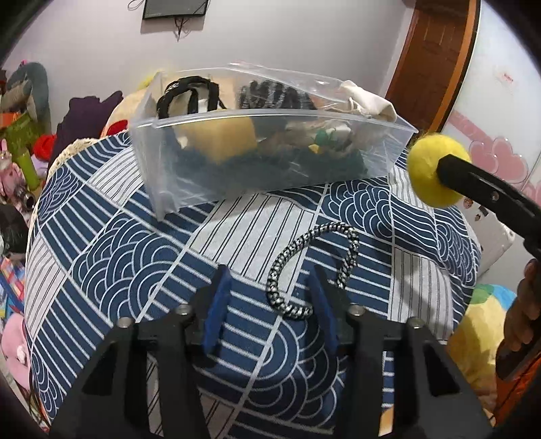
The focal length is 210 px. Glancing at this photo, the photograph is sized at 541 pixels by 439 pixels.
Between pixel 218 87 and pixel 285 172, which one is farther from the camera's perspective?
pixel 218 87

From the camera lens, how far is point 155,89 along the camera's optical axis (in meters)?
0.137

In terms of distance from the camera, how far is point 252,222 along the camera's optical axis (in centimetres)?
14.9

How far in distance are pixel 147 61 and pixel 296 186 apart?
1.444m

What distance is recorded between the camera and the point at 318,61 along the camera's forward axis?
1319 millimetres

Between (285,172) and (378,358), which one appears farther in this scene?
(285,172)

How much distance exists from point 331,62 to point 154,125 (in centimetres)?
189.5

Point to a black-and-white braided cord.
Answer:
(274, 277)

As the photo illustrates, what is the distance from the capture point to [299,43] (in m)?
1.152

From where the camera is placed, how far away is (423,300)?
0.122 meters

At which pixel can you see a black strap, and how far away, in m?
[189,94], 0.155 m

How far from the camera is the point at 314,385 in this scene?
8.5 cm

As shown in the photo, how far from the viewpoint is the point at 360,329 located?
6.5 centimetres

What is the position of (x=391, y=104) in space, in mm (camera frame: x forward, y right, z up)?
(142, 107, 102)

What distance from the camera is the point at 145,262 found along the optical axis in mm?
116

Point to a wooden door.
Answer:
(429, 64)

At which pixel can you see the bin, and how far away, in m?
(388, 148), 0.178 m

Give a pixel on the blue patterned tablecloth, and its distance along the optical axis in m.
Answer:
(118,256), 0.113 m

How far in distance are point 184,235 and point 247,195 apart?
2.33 inches

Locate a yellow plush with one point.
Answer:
(479, 334)

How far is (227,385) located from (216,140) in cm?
13.6

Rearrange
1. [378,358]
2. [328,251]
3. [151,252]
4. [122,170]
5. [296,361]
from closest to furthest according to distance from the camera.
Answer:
[378,358] → [296,361] → [151,252] → [328,251] → [122,170]

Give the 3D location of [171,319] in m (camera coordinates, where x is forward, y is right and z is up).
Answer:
(0.069, -0.040, -0.040)
